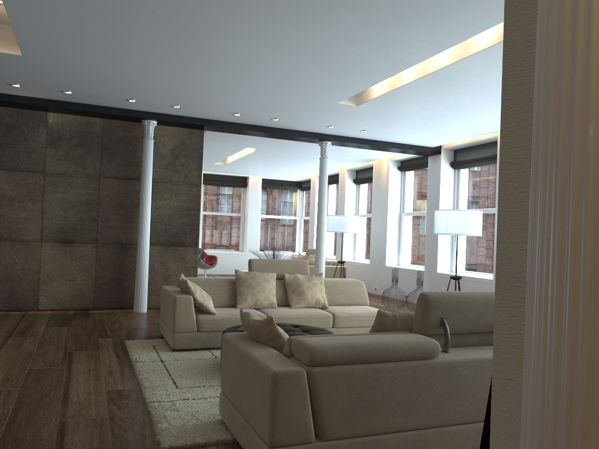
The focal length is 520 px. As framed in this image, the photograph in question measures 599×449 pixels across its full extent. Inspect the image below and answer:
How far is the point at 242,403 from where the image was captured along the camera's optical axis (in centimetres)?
292

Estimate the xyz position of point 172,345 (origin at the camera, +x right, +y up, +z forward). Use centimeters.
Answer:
(-128, -122, 524)

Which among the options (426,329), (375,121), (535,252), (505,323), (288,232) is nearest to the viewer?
(535,252)

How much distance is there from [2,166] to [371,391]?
22.1 ft

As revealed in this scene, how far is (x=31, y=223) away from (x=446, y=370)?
6609 millimetres

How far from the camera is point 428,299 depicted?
3060 millimetres

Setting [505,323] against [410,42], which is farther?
[410,42]

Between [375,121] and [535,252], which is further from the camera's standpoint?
[375,121]

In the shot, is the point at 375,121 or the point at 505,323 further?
the point at 375,121

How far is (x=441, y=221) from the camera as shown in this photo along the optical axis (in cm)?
766

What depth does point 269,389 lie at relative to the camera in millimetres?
2531

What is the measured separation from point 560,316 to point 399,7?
11.6ft

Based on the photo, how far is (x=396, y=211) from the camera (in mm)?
11432

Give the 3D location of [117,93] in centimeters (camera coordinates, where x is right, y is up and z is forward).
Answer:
(-237, 170, 675)

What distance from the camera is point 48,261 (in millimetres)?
7564

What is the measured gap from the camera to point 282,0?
3.88 meters

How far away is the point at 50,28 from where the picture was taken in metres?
4.60

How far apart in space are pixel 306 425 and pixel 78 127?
661 centimetres

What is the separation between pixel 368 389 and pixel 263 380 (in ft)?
1.81

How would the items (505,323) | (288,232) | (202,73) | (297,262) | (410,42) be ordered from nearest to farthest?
(505,323)
(410,42)
(202,73)
(297,262)
(288,232)

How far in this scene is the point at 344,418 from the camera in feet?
8.70

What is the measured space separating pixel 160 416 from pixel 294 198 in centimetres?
1352

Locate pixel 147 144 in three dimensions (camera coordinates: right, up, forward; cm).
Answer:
(-230, 120, 782)
